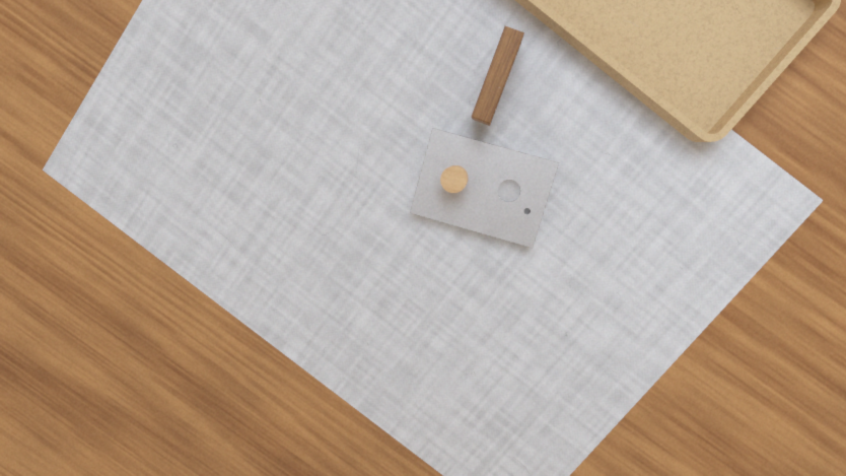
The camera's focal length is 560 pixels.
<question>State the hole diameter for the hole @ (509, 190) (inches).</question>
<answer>0.7</answer>
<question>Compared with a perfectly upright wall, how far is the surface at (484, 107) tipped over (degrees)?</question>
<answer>90</answer>
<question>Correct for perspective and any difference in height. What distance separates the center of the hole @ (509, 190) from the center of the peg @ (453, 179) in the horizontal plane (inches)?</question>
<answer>1.6</answer>
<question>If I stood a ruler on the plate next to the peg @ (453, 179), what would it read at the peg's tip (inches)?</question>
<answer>0.9</answer>
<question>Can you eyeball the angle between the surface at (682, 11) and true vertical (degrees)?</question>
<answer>90</answer>
